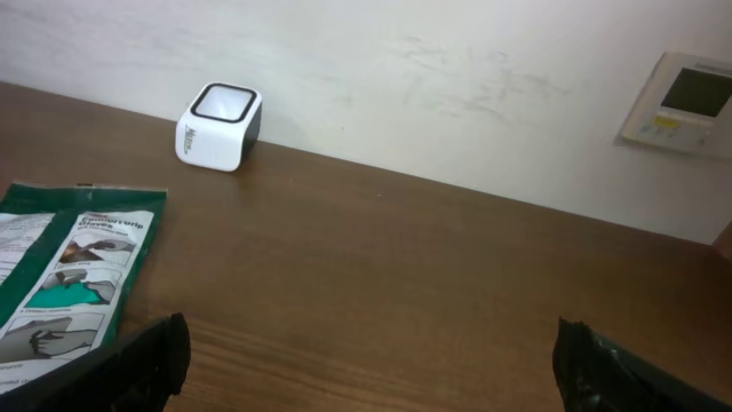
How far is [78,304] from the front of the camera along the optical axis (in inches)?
10.40

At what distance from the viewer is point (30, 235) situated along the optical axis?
0.321m

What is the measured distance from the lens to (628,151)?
0.573 m

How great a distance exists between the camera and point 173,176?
481mm

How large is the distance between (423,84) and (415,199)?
176 mm

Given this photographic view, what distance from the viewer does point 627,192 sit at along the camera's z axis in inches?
23.81

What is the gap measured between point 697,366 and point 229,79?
27.34 inches

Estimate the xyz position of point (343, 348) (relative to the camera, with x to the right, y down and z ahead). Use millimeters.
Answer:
(-15, 116, 300)

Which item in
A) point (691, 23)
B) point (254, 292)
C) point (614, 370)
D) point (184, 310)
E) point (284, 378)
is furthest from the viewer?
point (691, 23)

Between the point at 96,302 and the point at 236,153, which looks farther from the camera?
the point at 236,153

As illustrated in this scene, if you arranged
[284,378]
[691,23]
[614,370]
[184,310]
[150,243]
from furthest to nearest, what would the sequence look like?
[691,23] > [150,243] > [184,310] > [284,378] > [614,370]

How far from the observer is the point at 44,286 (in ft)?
0.900

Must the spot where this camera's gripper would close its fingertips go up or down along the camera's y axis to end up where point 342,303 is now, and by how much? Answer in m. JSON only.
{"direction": "down", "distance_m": 0.057}

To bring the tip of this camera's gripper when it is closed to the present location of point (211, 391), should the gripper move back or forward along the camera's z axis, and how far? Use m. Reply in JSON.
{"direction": "forward", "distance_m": 0.152}

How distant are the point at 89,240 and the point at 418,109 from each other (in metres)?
0.455

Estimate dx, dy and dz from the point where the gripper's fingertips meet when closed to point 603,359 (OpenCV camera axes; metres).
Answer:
(0.049, -0.003, -0.021)

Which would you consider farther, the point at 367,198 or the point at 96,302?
the point at 367,198

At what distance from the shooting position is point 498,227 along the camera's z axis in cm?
53.4

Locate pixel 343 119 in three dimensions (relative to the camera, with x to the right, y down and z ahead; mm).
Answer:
(-31, -138, 605)

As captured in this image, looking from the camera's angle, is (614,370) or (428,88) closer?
(614,370)

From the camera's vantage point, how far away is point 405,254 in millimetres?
431

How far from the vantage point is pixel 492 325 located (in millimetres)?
357

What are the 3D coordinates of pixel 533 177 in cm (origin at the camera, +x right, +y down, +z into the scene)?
(28.2, -4.4, 61.2)

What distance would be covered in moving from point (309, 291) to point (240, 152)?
24.9 centimetres

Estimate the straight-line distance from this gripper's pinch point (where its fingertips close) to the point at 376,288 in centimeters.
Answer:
28.0

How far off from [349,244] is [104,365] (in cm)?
36.1

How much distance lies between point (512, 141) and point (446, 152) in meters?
0.104
